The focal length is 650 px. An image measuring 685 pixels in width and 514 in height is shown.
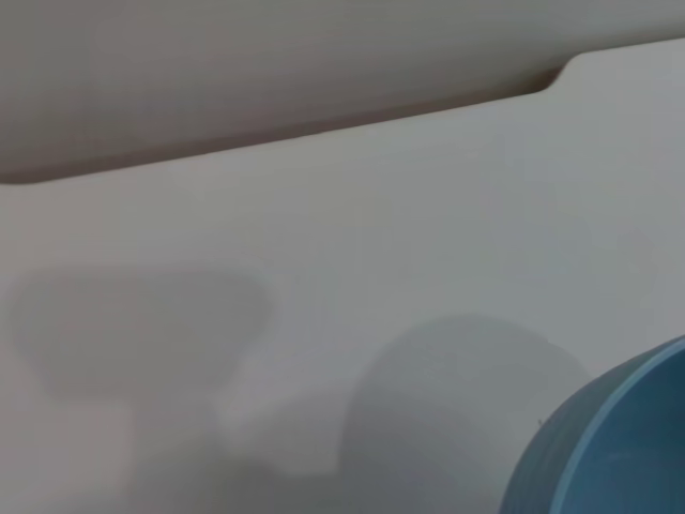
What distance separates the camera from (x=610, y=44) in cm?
46.2

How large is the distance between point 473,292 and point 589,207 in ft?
0.336

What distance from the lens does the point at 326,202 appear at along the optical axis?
327mm

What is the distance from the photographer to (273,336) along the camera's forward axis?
0.931 feet

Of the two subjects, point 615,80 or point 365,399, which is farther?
point 615,80

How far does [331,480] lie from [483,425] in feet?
0.245

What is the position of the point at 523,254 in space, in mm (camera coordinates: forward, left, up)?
(344, -99, 3)

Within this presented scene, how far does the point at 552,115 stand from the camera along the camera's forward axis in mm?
405

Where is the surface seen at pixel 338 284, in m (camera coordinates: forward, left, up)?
(0.305, -0.002, -0.012)

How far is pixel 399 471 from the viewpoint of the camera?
10.61 inches

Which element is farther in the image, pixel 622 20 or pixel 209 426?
pixel 622 20

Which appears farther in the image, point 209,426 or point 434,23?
point 434,23

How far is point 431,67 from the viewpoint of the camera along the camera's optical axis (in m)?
0.404

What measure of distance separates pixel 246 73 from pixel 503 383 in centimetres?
20.3

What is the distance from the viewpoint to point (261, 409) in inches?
10.51

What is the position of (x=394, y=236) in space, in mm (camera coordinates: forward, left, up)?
(328, -30, 12)

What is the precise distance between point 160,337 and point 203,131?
0.142 meters

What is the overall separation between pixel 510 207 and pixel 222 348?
0.178 meters

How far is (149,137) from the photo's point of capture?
35.4 centimetres

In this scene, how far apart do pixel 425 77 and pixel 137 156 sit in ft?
0.594

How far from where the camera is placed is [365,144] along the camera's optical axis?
13.90 inches
